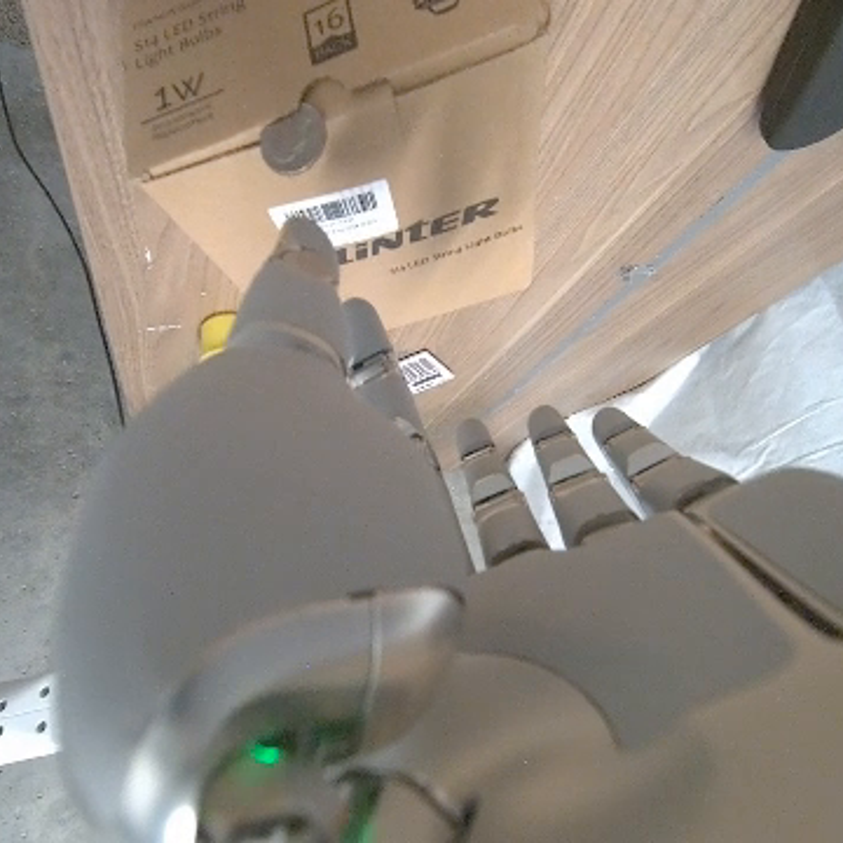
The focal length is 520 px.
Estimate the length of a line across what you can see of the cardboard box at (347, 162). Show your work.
True size ≈ 15.3 cm
Edge pixels: (129, 162), (535, 162)
Size in pixels = 535 − 129 = 406 px
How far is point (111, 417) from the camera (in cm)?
85.9
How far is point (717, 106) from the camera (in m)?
0.330
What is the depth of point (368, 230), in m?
0.227
